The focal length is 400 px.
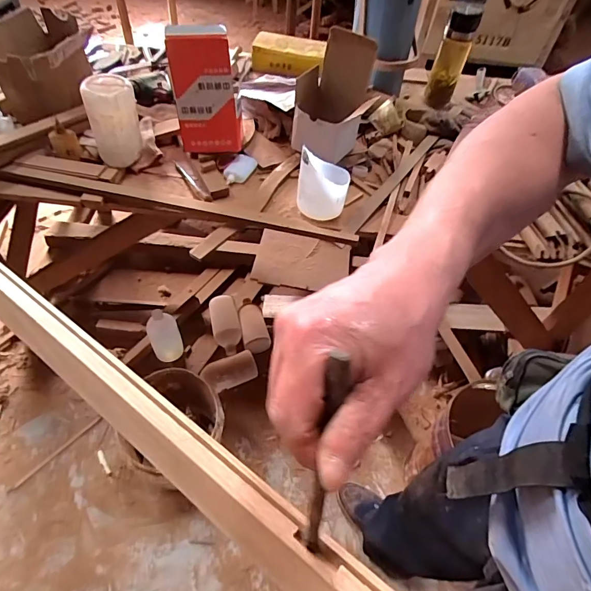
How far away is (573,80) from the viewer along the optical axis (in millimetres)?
290

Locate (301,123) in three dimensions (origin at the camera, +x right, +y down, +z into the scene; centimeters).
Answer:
(1.2, -37.4, 86.7)

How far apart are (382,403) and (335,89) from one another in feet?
2.823

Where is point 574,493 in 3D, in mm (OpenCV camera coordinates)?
(185, 131, 275)

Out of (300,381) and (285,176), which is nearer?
(300,381)

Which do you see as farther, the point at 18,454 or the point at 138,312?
the point at 138,312

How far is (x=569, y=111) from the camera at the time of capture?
11.19 inches

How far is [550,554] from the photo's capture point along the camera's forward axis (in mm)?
291

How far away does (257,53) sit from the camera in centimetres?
110.4

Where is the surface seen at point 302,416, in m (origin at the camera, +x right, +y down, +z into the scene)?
(0.003, 0.056, 0.186)

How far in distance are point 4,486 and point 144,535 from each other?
0.397 m

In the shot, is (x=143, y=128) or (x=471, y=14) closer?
(x=143, y=128)

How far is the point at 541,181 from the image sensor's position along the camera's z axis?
29.0 cm

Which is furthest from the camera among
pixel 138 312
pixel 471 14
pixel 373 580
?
pixel 138 312

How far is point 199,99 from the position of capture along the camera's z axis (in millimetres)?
758

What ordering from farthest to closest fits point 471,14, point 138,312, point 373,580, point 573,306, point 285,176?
point 138,312 > point 573,306 > point 471,14 > point 285,176 > point 373,580

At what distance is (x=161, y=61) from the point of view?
1.068 m

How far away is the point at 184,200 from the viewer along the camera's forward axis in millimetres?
744

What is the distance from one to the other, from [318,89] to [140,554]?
3.920 feet

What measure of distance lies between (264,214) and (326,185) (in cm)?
12.7

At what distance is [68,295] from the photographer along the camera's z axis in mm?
1403

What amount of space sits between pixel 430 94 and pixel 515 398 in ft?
3.000

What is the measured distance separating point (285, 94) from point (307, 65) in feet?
1.096
